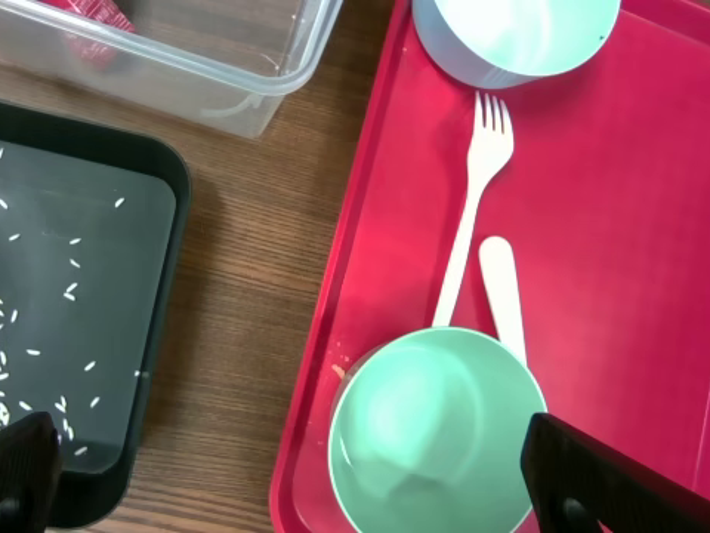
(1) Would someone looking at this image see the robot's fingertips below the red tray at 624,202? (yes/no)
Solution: yes
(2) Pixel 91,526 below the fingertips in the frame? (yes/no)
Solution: yes
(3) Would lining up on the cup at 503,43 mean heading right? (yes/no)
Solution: yes
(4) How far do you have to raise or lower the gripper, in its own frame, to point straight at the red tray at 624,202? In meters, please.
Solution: 0.029 down
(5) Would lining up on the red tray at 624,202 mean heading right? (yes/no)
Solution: yes
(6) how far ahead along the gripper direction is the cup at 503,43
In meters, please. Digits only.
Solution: 0.269
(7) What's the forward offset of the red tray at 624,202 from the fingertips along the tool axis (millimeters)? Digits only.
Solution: 238
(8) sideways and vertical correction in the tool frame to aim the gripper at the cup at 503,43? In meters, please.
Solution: 0.134 right and 0.067 up
